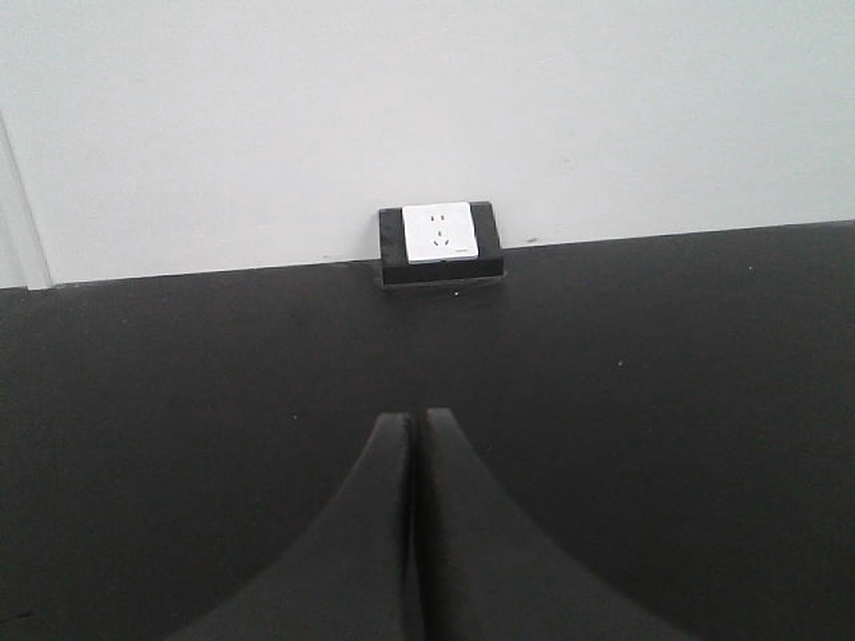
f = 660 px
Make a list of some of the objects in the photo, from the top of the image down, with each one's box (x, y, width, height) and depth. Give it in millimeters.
black outlet box: [378, 202, 127, 86]; 785 mm
white power outlet: [402, 203, 76, 60]; 807 mm

